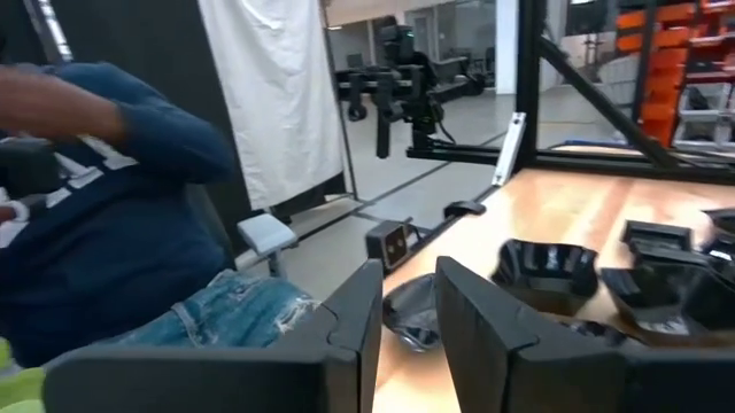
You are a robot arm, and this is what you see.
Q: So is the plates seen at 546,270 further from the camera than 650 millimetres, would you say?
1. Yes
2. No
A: 2
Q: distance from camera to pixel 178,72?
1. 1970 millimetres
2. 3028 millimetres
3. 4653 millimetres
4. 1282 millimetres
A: 1
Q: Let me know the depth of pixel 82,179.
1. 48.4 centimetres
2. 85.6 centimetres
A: 1
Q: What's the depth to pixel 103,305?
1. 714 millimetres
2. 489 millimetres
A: 2
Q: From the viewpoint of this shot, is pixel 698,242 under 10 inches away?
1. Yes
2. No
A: 2
